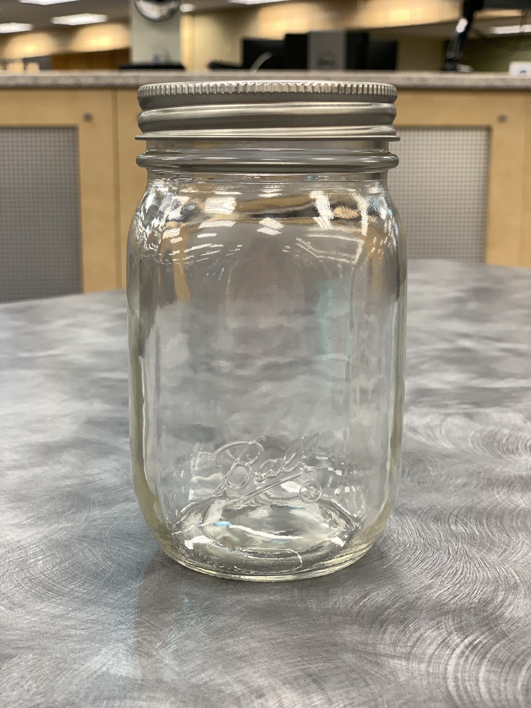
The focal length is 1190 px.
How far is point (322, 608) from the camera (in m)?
0.30
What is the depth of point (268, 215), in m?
0.33
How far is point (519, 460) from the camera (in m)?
0.41
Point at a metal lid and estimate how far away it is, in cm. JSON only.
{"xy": [268, 110], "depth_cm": 29.5}
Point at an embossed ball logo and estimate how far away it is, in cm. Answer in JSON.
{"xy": [266, 469], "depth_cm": 36.2}
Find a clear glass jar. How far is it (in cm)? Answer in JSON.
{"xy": [266, 326], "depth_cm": 35.2}
